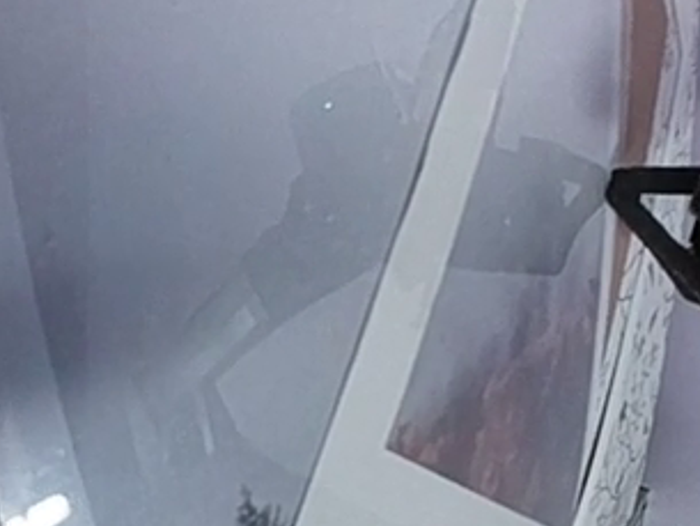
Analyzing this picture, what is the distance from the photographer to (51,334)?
0.302 feet

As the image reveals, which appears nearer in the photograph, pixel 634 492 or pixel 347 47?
pixel 347 47

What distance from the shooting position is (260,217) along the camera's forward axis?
12.5 centimetres

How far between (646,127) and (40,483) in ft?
1.173

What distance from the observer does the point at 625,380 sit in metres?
0.435

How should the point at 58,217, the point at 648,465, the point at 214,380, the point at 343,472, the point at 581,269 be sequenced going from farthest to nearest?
1. the point at 648,465
2. the point at 581,269
3. the point at 343,472
4. the point at 214,380
5. the point at 58,217

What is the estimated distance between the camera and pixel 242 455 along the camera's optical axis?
0.424 ft

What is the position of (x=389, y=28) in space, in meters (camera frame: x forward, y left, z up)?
(0.150, -0.008, 0.046)

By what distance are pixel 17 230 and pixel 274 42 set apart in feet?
0.177

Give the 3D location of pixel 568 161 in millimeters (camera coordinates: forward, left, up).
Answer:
(264, -75, 36)

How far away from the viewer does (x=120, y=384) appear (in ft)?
0.339

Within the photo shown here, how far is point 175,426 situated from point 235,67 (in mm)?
55

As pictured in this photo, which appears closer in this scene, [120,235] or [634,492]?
[120,235]

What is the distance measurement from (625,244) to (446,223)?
21.6 centimetres

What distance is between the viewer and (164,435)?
0.112m

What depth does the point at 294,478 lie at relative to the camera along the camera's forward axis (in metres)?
0.144

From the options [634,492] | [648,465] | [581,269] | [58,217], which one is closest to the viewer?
[58,217]

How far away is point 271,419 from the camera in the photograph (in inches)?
5.32

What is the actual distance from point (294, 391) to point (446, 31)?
0.287ft

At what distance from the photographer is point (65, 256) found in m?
0.093

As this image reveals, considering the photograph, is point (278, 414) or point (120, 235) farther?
point (278, 414)

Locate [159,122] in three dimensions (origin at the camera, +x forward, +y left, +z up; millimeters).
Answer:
(103, 26, 19)

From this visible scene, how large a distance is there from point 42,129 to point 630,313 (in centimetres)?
37.4
